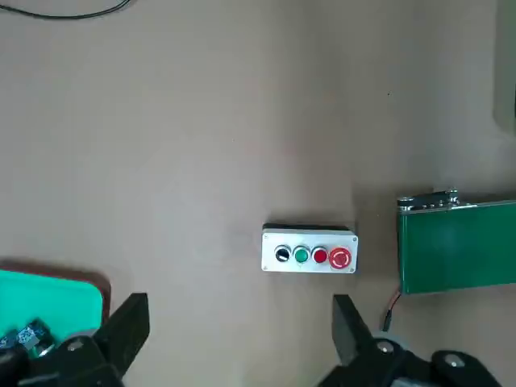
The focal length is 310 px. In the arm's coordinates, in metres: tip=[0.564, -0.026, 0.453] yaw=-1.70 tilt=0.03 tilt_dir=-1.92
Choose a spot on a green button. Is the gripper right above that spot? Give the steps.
Green button: pixel (301, 254)
Going straight down, the gripper lands at: (252, 192)
Error right in the image: about 0.087 m
Error up in the image: about -0.100 m
Image right, in the arm's axes = (cos(yaw), sin(yaw)) = (cos(-1.70), sin(-1.70)) = (-0.129, -0.992)
Image up, in the arm's axes = (-sin(yaw), cos(yaw)) = (0.992, -0.129)
Move = error right * image right + error up * image up = 0.087 * (-0.129, -0.992) + (-0.100) * (0.992, -0.129) = (-0.110, -0.073) m
New position = tip + move = (0.564, -0.026) + (-0.110, -0.073) = (0.454, -0.099) m
Length of the move = sqrt((-0.110)^2 + (-0.073)^2) = 0.132 m
Lined up (within 0.02 m)? 0.132 >= 0.02, so no
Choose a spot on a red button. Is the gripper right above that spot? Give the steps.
Red button: pixel (339, 255)
Going straight down, the gripper lands at: (252, 192)
Error right in the image: about 0.151 m
Error up in the image: about -0.100 m
Image right, in the arm's axes = (cos(yaw), sin(yaw)) = (cos(-1.70), sin(-1.70)) = (-0.129, -0.992)
Image up, in the arm's axes = (-sin(yaw), cos(yaw)) = (0.992, -0.129)
Move = error right * image right + error up * image up = 0.151 * (-0.129, -0.992) + (-0.100) * (0.992, -0.129) = (-0.119, -0.137) m
New position = tip + move = (0.564, -0.026) + (-0.119, -0.137) = (0.445, -0.163) m
Length of the move = sqrt((-0.119)^2 + (-0.137)^2) = 0.181 m
Lined up (within 0.02 m)? 0.181 >= 0.02, so no
